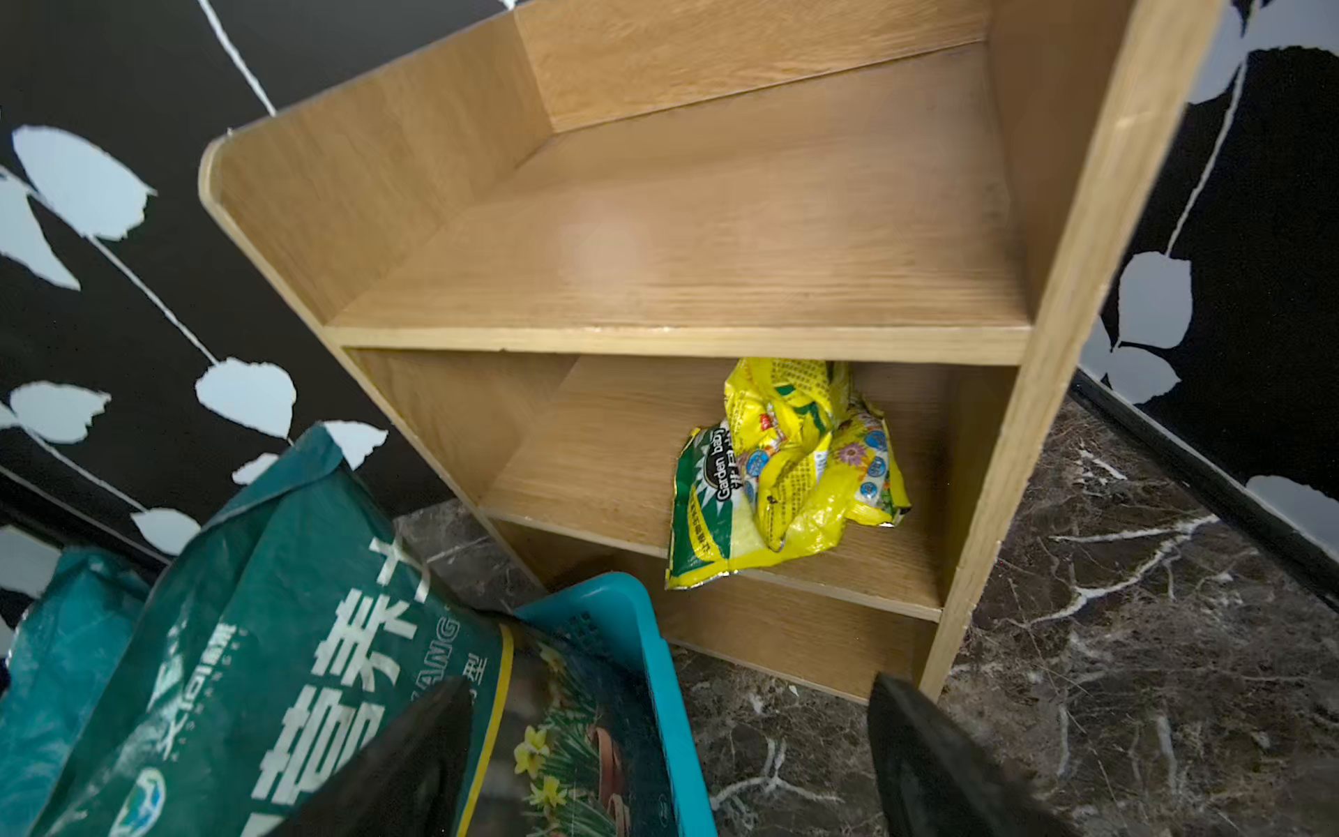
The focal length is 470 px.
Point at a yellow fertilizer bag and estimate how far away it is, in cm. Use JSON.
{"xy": [792, 469], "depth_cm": 22.0}
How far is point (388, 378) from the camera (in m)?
0.28
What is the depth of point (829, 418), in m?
0.21
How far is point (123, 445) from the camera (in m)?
0.52
